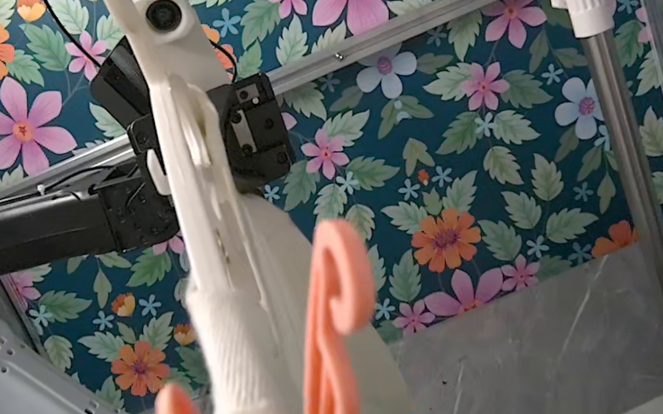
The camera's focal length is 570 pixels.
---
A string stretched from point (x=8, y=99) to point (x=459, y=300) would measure 0.74 m.
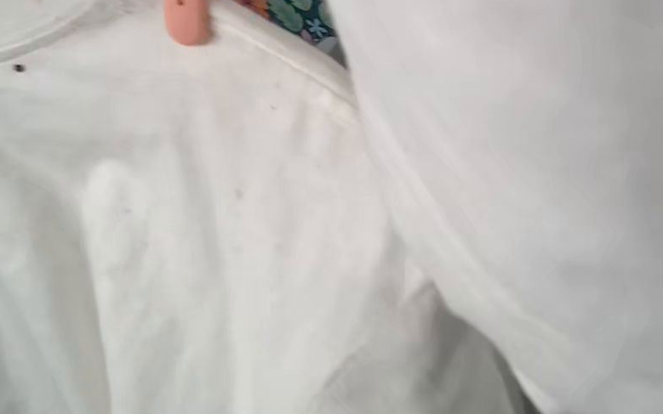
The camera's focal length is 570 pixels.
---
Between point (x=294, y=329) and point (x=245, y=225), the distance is 0.04 m.
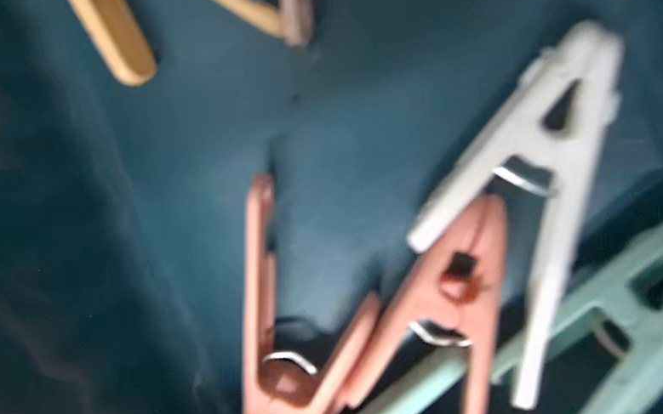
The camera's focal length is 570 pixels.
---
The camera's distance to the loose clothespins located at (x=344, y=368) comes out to 0.15 m.
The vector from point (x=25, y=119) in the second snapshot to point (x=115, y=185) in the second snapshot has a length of 0.04 m.
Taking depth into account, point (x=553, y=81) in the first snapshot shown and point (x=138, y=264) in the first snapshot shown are 0.67 m apart.
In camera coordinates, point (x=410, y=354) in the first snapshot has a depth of 0.83 m.
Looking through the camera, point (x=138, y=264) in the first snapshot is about 0.89 m away.
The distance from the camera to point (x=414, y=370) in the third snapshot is 0.15 m.
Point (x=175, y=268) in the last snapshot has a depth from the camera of 0.16 m.
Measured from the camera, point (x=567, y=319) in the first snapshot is 0.77 m away.
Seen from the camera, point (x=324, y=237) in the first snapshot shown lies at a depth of 0.11 m.
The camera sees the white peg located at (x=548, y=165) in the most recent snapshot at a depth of 0.12 m.
